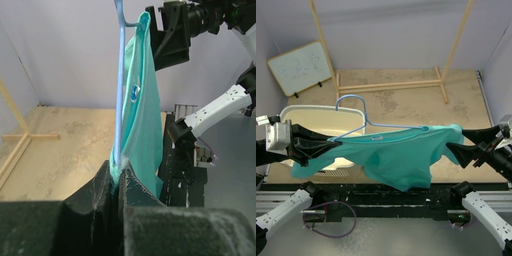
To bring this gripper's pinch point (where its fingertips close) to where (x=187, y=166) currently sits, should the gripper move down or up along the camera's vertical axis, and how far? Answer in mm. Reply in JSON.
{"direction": "down", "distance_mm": 104}

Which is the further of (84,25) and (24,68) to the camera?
(24,68)

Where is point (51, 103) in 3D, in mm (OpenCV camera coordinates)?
(-418, -136, 1144)

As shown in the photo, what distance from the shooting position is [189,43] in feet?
1.308

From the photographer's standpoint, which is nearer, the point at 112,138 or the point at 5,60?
the point at 112,138

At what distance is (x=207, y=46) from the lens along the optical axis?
0.765m

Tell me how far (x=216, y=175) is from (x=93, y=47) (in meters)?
0.686

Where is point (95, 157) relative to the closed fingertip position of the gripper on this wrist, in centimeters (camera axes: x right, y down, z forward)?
(-11.9, 8.6, 65.2)

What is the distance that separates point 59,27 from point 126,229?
966mm

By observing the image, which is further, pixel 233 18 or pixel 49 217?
pixel 233 18

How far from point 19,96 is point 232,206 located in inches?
39.96

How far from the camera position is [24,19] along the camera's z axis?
861mm

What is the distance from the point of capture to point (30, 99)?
1093 mm

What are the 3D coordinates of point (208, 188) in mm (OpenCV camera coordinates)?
(252, 190, 639)

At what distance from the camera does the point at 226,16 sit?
424 millimetres

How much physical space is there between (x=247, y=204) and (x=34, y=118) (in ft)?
3.162

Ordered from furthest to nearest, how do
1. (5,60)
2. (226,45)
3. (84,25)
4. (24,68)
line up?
(24,68) → (5,60) → (84,25) → (226,45)

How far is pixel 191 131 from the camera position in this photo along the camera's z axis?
2.066 ft

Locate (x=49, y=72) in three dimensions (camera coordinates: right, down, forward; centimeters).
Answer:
(-38.4, -27.2, 101.2)

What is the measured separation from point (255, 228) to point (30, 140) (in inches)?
34.34

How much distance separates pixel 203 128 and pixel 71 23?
64.7cm

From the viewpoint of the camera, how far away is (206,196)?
622mm

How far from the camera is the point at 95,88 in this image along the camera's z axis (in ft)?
3.306

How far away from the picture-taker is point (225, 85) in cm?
84.9

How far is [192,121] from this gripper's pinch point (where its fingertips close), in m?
0.538

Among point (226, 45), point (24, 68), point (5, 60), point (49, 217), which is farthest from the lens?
point (24, 68)

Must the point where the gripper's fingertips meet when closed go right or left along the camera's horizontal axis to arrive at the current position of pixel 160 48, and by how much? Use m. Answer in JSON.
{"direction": "right", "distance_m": 0.066}
